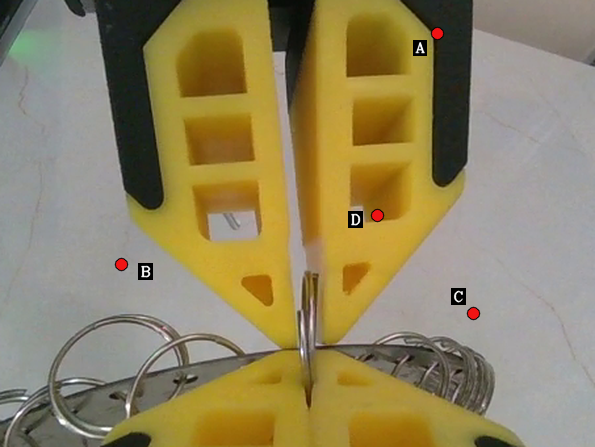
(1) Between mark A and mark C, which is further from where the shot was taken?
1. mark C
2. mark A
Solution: 1.
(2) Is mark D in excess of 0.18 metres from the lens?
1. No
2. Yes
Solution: 1.
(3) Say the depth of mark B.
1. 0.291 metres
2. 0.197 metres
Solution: 1.
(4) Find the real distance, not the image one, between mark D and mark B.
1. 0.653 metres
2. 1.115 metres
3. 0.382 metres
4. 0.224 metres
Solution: 4.
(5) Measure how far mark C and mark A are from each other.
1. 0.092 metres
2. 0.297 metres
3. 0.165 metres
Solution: 2.
